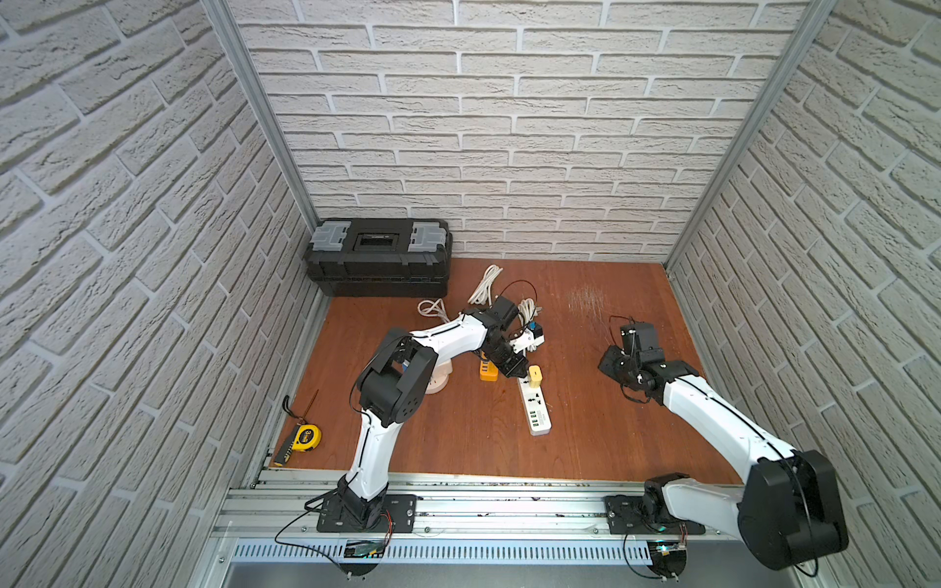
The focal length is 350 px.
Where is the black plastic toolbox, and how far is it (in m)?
(344, 257), 1.005 m
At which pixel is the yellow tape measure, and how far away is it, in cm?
(303, 437), 83.5 cm
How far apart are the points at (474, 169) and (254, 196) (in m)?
0.558
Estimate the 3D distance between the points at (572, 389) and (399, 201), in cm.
74.7
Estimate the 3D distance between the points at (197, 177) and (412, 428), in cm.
69.4
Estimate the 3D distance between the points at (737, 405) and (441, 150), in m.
1.050
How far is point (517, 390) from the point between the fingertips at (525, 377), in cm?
4.2
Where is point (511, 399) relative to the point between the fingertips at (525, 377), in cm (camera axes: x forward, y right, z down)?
0.3, -3.4, 5.9
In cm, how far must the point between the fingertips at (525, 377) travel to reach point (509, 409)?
9.1
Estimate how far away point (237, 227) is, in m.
0.787
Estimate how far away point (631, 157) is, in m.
0.979
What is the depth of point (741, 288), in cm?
93.0
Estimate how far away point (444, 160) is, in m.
0.983
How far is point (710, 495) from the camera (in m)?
0.553
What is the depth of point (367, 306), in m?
1.112
